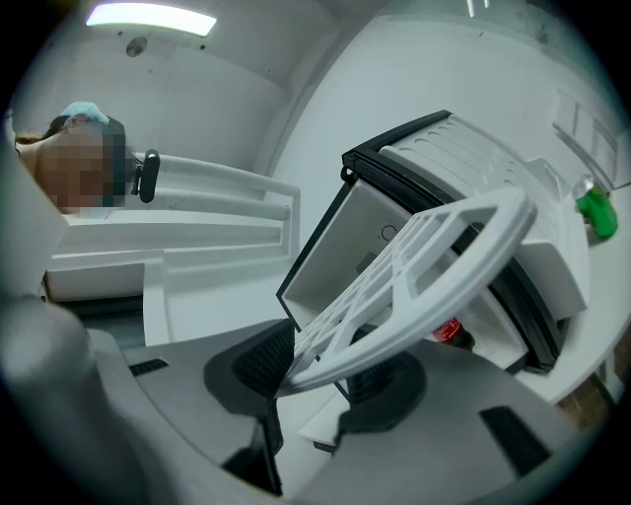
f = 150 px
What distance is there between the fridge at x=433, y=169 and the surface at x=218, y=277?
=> ~103.8 cm
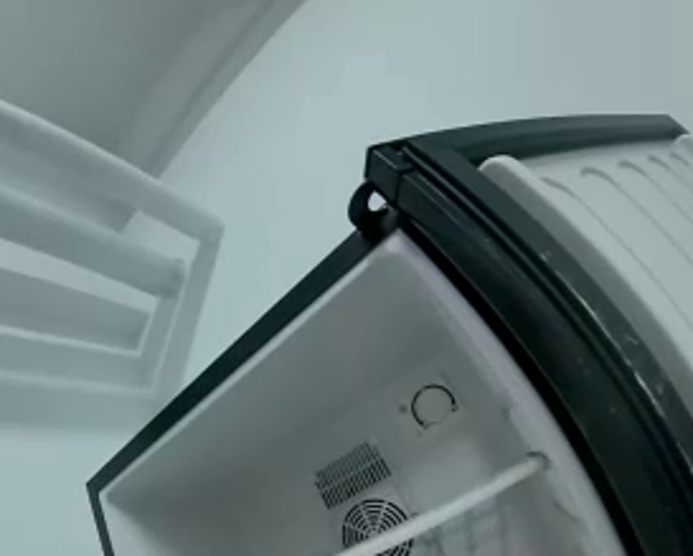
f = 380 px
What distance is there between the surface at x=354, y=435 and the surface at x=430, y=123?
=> ~73.7 cm
